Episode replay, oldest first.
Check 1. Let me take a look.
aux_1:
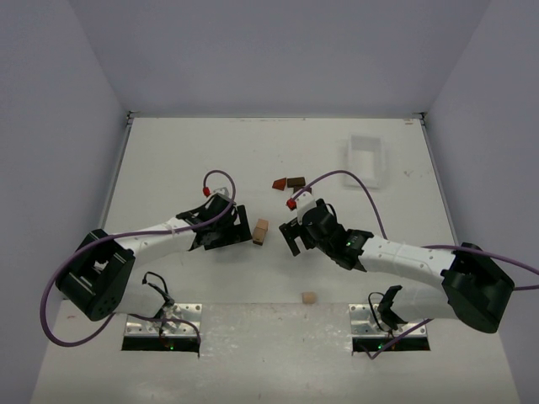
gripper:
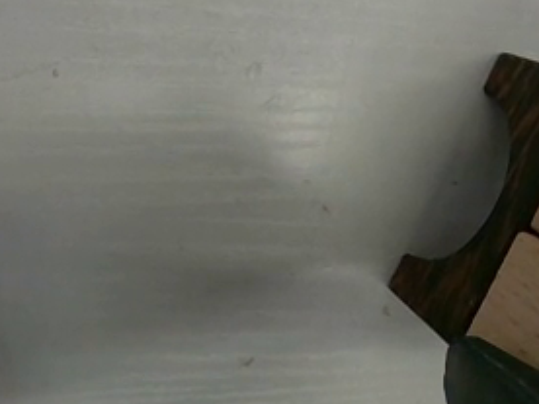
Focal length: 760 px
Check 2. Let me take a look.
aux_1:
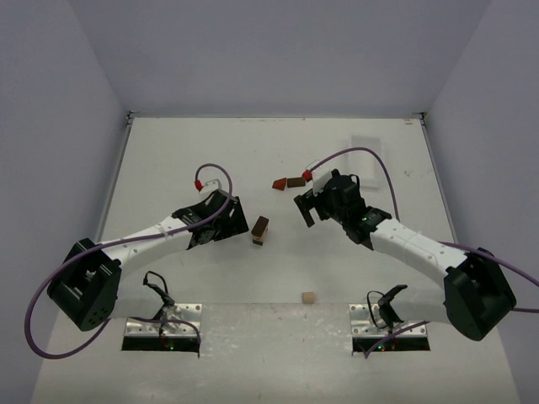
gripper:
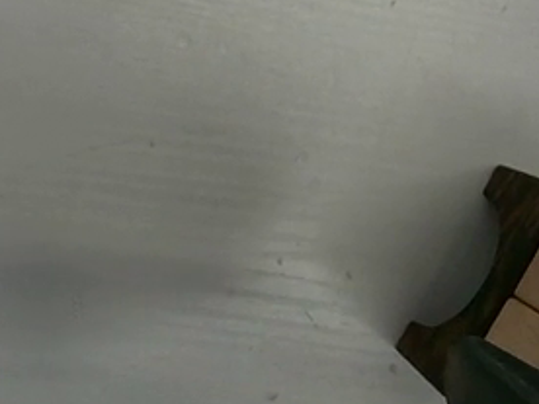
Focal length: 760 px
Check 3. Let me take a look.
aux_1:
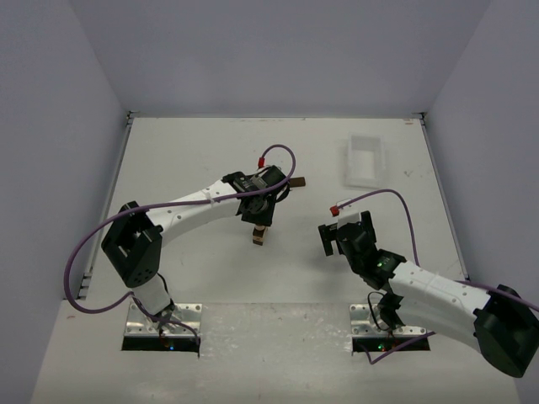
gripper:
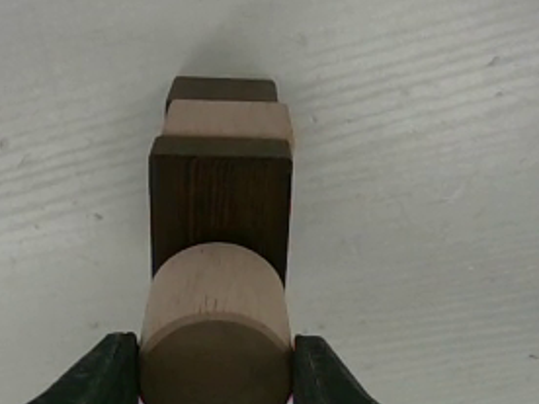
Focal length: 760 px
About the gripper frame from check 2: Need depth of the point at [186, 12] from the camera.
180 millimeters.
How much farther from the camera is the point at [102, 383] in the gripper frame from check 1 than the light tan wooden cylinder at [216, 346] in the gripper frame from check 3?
27 millimeters.
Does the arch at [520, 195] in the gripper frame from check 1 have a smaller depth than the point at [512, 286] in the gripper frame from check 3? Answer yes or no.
Yes.
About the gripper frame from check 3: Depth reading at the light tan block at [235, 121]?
179 millimeters.
